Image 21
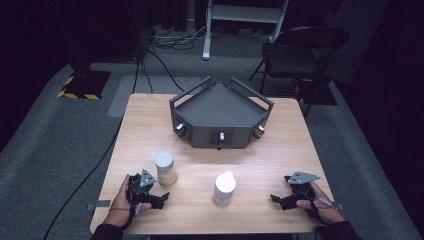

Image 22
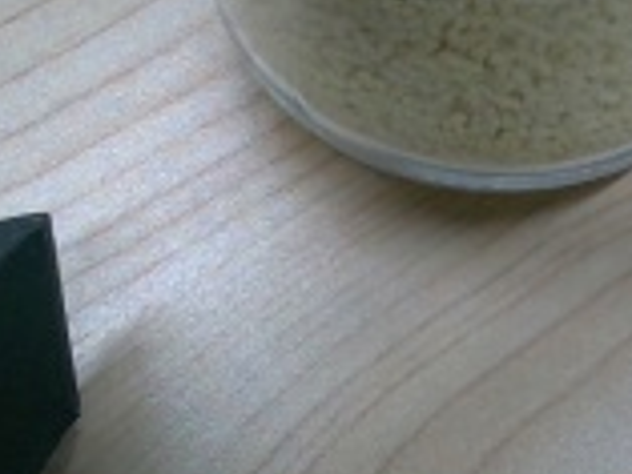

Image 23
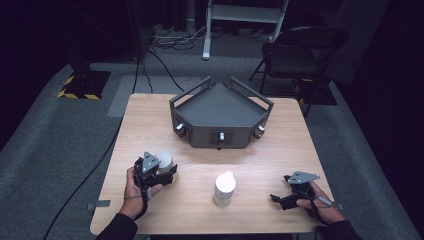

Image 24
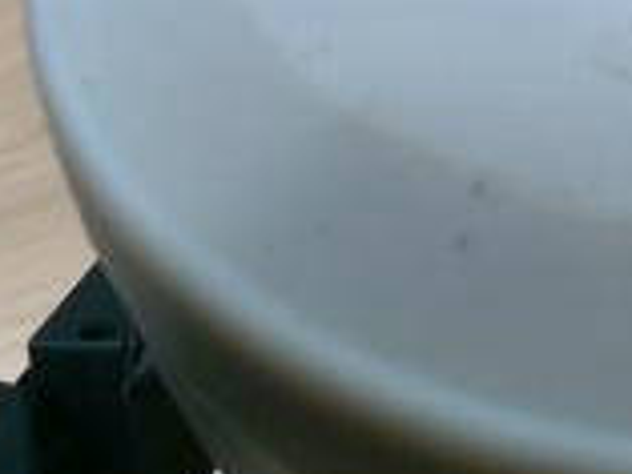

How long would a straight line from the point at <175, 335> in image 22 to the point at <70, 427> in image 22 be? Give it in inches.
0.7 in
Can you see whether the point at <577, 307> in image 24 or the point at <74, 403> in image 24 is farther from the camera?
the point at <74, 403> in image 24
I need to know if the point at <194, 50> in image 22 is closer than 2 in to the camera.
no
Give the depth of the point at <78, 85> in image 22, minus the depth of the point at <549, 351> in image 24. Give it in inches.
3.2 in
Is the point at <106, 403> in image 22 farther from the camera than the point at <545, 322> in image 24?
yes
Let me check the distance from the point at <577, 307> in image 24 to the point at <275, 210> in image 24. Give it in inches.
0.8 in
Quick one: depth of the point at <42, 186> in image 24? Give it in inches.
8.8 in
